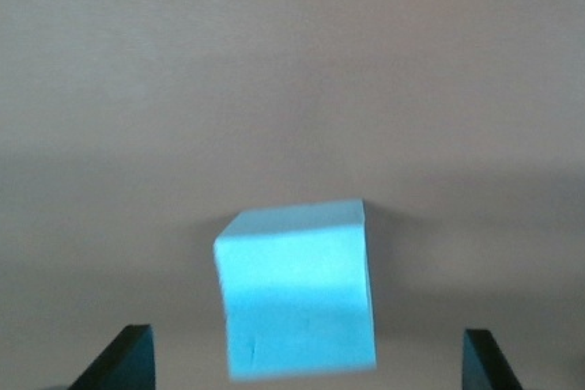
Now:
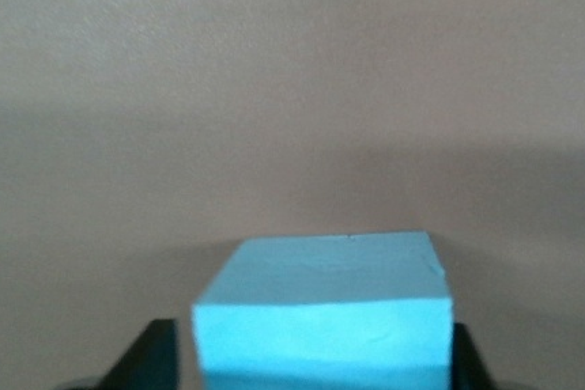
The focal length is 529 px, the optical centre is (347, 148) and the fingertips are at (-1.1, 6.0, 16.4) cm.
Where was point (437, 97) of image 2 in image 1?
[365, 111]
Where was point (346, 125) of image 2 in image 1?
[305, 131]
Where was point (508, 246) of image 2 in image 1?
[417, 208]
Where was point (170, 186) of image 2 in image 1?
[189, 178]
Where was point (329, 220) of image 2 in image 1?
[297, 195]
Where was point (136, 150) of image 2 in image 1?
[165, 154]
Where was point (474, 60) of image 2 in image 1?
[387, 86]
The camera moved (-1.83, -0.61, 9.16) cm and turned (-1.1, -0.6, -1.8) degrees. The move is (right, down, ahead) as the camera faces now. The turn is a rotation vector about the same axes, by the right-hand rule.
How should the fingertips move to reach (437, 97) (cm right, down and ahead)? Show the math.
Same point in image 1: (365, 111)
Lens distortion: small
Without the rotation = (365, 111) rotated by (1.1, 0.6, 1.8) degrees = (372, 101)
Shift in x = 372 − 437 = -65 px
Pixels from centre = 372 − 347 = 25 px
Depth = (focal length × move right − pixels from centre × move ahead) ÷ shift = (529 × (-1.83) − 25 × 9.16) ÷ (-65) = (-968.07 − 229) ÷ (-65) = -1197.07 ÷ (-65) = 18.4 cm
Right of the camera = (x − centre x) × depth ÷ focal length = (437 − 347) × 18.4 ÷ 529 = 3.1 cm
Down from the camera = (y − centre y) × depth ÷ focal length = (97 − 148) × 18.4 ÷ 529 = -1.8 cm
From the fingertips = (right, down, depth) − fingertips = (3.1, -1.8, 18.4) − (-1.1, 6.0, 16.4) = (4.2, -7.8, 2.0) cm
Between the fingers? no
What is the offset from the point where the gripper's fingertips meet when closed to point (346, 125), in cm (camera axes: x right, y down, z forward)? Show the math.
Same point in image 1: (305, 131)
Lens distortion: small
Without the rotation = (305, 131) rotated by (1.1, 0.6, 1.8) degrees = (311, 120)
Shift in x = 311 − 346 = -35 px
Pixels from centre = 311 − 347 = -36 px
Depth = (focal length × move right − pixels from centre × move ahead) ÷ shift = (529 × (-1.83) − (-36) × 9.16) ÷ (-35) = (-968.07 − (-329.76)) ÷ (-35) = -638.31 ÷ (-35) = 18.2 cm
Right of the camera = (x − centre x) × depth ÷ focal length = (346 − 347) × 18.2 ÷ 529 = 0.0 cm
Down from the camera = (y − centre y) × depth ÷ focal length = (125 − 148) × 18.2 ÷ 529 = -0.8 cm
From the fingertips = (right, down, depth) − fingertips = (0.0, -0.8, 18.2) − (-1.1, 6.0, 16.4) = (1.1, -6.8, 1.8) cm
Between the fingers? no
